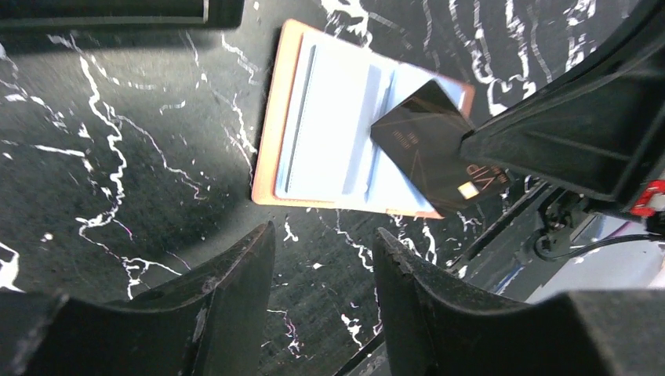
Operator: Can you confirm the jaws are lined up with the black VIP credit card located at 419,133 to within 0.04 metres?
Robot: no
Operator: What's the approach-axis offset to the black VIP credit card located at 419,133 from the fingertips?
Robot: about 8.3 centimetres
